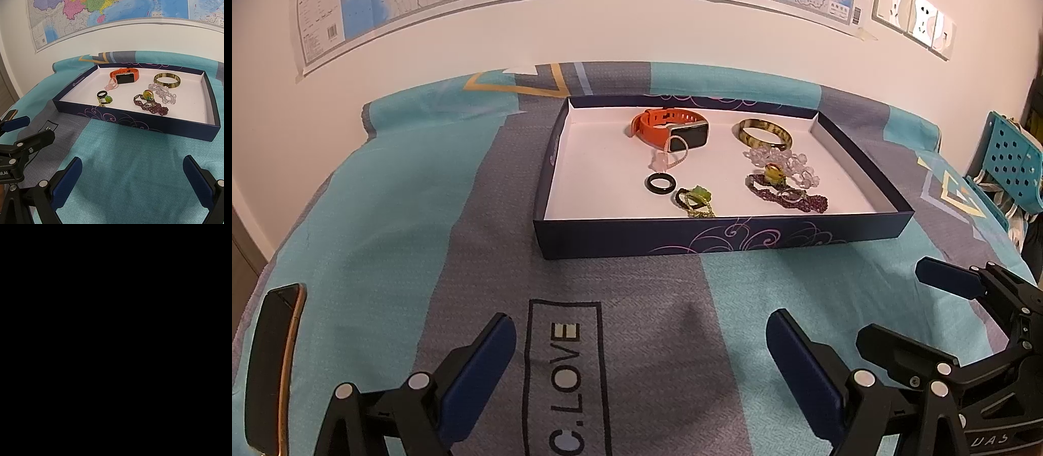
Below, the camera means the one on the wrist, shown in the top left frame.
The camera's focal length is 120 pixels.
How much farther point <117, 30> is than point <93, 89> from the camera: 5.4 centimetres.
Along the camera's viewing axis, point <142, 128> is 17.3 centimetres out.
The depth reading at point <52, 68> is 63.1 centimetres.
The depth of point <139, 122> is 16.6 centimetres.
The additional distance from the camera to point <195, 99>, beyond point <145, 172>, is 7.2 centimetres.
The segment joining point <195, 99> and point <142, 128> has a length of 12.5 centimetres.
